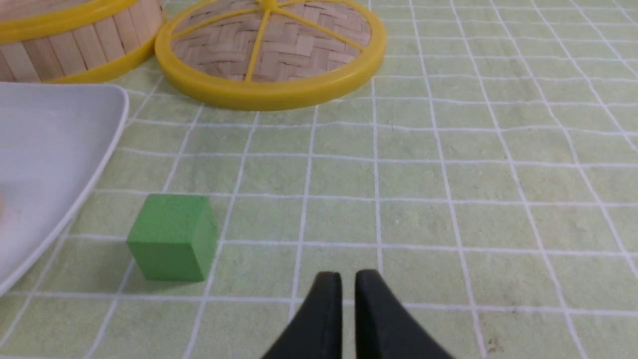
Tell me the distance from the camera to pixel (x=451, y=306). Use inches. 9.5 in.
Work out how far pixel (x=397, y=179) is from the camera's viewpoint. Use inches. 12.5 in.
Compute the depth of the point at (x=75, y=45) in camera coordinates. Use inches. 15.5 in.
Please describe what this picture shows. The picture shows a grid-patterned surface holding a green block, part of a white dish and round woven items with yellowish-brown rims, with a dark gripper visible at the bottom edge.
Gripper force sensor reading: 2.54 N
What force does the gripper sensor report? 2.54 N
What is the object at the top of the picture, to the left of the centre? It is a round, woven lid with a yellowish-brown rim.
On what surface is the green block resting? The green block is resting on a surface covered with a pale green and white grid pattern.
